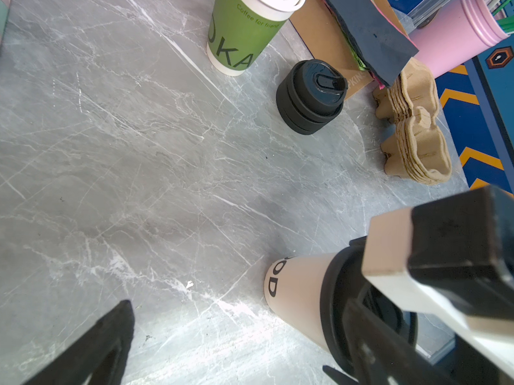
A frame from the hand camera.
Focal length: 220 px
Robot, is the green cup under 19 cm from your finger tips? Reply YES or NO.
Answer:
NO.
